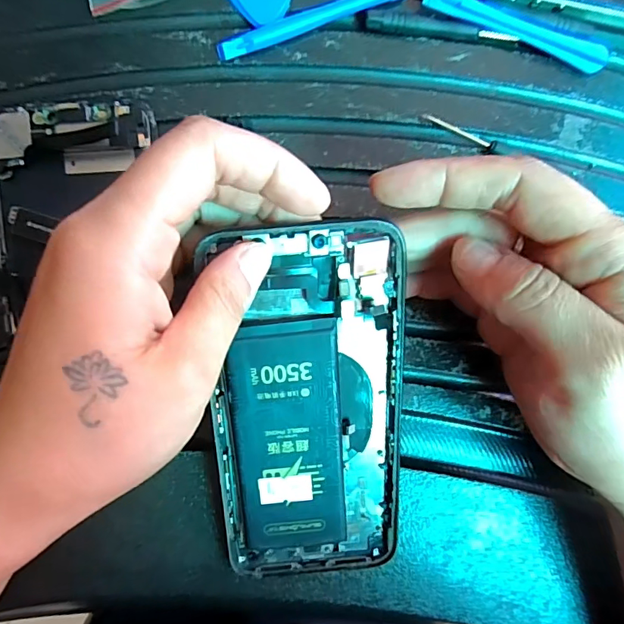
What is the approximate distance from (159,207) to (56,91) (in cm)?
12.6

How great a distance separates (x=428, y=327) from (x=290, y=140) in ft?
0.34

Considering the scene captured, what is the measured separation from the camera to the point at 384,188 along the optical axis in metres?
0.18

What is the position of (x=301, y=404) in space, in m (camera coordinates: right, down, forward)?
(-0.005, 0.038, 0.185)

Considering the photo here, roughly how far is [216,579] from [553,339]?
0.17 m

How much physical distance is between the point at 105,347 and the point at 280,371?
0.08 metres

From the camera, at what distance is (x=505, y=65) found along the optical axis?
0.755 ft

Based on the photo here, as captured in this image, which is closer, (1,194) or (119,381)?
(119,381)

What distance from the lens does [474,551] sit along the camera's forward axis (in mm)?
221

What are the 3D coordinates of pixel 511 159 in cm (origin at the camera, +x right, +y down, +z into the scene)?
(6.2, -4.7, 16.3)

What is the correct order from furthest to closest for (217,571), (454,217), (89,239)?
1. (217,571)
2. (454,217)
3. (89,239)

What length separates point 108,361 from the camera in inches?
4.47

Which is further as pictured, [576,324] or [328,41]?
[328,41]

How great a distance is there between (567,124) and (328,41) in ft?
0.37

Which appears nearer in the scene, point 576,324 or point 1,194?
point 576,324

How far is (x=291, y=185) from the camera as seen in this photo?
0.15 meters

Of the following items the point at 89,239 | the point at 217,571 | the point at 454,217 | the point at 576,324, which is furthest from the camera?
the point at 217,571

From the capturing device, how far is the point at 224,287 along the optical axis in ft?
0.49

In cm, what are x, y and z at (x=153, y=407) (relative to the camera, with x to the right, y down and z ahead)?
(-4.3, 2.6, 12.2)

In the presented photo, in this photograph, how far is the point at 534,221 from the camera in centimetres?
16.2

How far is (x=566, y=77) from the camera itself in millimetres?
232

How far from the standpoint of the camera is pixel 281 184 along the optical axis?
0.15 meters

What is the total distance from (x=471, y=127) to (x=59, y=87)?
0.593ft
